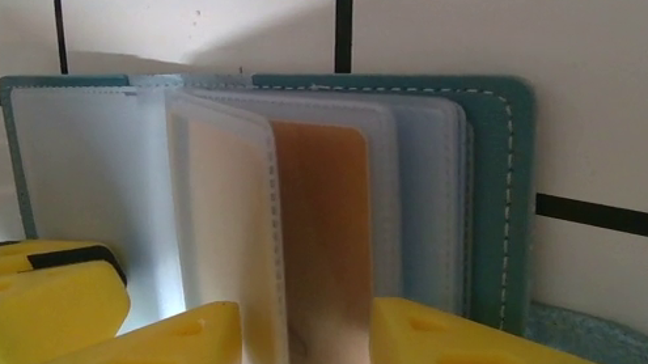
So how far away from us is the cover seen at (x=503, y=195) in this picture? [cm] Its depth is about 8.9 centimeters.
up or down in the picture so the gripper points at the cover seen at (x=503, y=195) Go up.
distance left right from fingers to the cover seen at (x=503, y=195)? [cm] I'd say 3.4 centimeters right.
